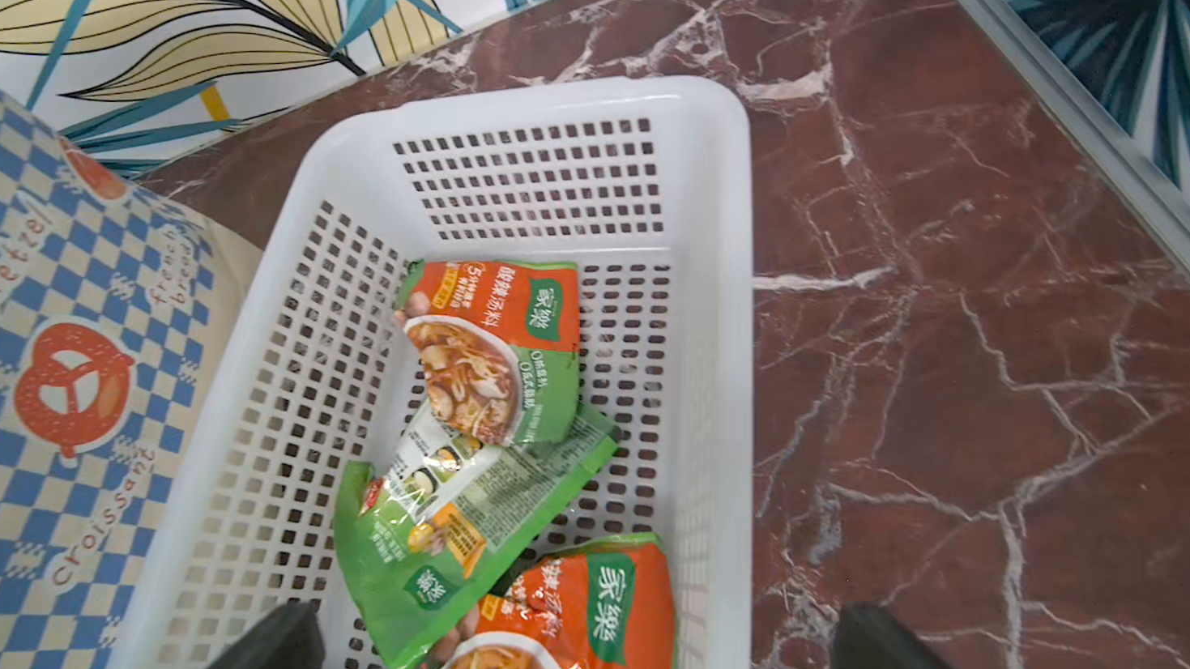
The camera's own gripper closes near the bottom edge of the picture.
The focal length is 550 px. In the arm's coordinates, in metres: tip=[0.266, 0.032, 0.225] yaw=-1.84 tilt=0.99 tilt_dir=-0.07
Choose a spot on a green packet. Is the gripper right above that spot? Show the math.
Green packet: at (432, 526)
Going straight down, the gripper lands at: (679, 638)
Offset right in the image ≈ -0.139 m
Offset up in the image ≈ 0.051 m
Image right, in the arm's axes = (cos(yaw), sin(yaw)) = (cos(-1.84), sin(-1.84)) = (-0.266, -0.964)
Image up, in the arm's axes = (-sin(yaw), cos(yaw)) = (0.964, -0.266)
Move = offset right · image right + offset up · image up = -0.139 · (-0.266, -0.964) + 0.051 · (0.964, -0.266) = (0.086, 0.120) m
New position = tip + move = (0.266, 0.032) + (0.086, 0.120) = (0.352, 0.152) m
Distance to move = √(0.086² + 0.120²) = 0.148 m
Lined up (within 0.02 m)? 0.148 ≥ 0.02, so no
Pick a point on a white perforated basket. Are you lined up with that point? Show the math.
White perforated basket: at (599, 175)
Going straight down, the gripper lands at: (679, 638)
Offset right in the image ≈ -0.028 m
Offset up in the image ≈ 0.233 m
Image right, in the arm's axes = (cos(yaw), sin(yaw)) = (cos(-1.84), sin(-1.84)) = (-0.266, -0.964)
Image up, in the arm's axes = (-sin(yaw), cos(yaw)) = (0.964, -0.266)
Move = offset right · image right + offset up · image up = -0.028 · (-0.266, -0.964) + 0.233 · (0.964, -0.266) = (0.232, -0.035) m
New position = tip + move = (0.266, 0.032) + (0.232, -0.035) = (0.498, -0.003) m
Distance to move = √(0.232² + (-0.035)²) = 0.235 m
Lined up (within 0.02 m)? 0.235 ≥ 0.02, so no
